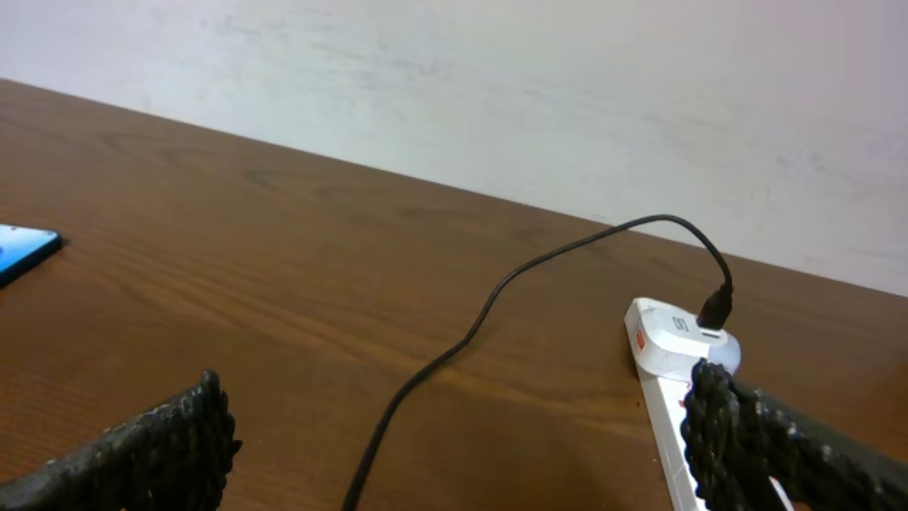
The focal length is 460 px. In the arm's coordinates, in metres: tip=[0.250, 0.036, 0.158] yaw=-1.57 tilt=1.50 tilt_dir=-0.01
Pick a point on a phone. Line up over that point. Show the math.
Phone: pixel (30, 246)
Going straight down, the gripper lands: below the picture
Gap right in the picture ≈ -0.317 m
Gap up in the picture ≈ 0.249 m
Picture right, in the arm's axes = (cos(yaw), sin(yaw)) = (cos(-1.57), sin(-1.57)) = (0.001, -1.000)
Picture up, in the arm's axes = (-sin(yaw), cos(yaw)) = (1.000, 0.001)
Move = gap right · picture right + gap up · picture up = -0.317 · (0.001, -1.000) + 0.249 · (1.000, 0.001) = (0.249, 0.317) m
New position = tip + move = (0.250, 0.036) + (0.249, 0.317) = (0.499, 0.353) m
Distance to move = √(0.249² + 0.317²) = 0.403 m
Lined up already (within 0.02 m)? 0.403 ≥ 0.02, so no
